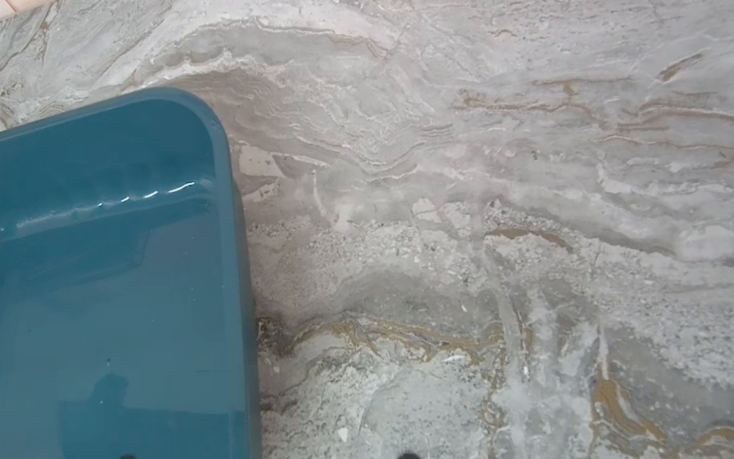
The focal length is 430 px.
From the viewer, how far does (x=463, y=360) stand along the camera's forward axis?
9.06 inches

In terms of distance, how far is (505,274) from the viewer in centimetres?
24.2

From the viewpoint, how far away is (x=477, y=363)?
0.229m

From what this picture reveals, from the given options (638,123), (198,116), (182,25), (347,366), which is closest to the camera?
(198,116)

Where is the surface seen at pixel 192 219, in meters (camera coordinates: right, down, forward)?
(-0.114, -0.006, 0.265)

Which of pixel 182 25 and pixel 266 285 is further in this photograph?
pixel 182 25

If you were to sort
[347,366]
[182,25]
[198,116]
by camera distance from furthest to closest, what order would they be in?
[182,25]
[347,366]
[198,116]

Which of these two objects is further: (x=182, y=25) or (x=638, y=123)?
(x=182, y=25)

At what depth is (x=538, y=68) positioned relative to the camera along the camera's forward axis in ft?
0.913

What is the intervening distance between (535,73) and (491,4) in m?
0.055

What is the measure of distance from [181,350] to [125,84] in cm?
21.4

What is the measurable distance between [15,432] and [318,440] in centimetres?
19.3

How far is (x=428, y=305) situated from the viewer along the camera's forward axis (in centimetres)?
24.0

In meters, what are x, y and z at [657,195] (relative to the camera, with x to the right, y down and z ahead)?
(0.137, -0.015, 0.249)

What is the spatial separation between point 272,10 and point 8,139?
0.662ft

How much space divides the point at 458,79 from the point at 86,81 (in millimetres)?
295

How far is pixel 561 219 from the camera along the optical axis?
249mm

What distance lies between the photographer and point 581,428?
0.714 feet

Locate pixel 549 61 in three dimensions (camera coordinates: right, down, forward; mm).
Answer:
(100, -90, 279)

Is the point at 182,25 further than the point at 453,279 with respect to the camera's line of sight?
Yes

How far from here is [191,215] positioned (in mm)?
267

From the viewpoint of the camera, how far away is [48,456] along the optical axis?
0.735 feet

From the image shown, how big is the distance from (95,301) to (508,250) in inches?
9.81
